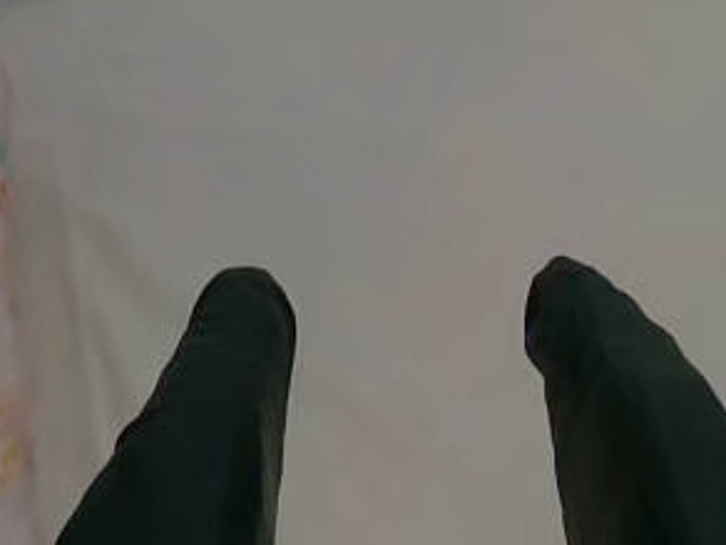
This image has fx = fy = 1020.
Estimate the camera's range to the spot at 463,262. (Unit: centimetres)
59.1 centimeters
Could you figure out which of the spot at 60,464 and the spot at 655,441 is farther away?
The spot at 60,464
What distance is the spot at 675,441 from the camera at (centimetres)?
7.7 centimeters
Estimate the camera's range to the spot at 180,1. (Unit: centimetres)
84.2 centimeters
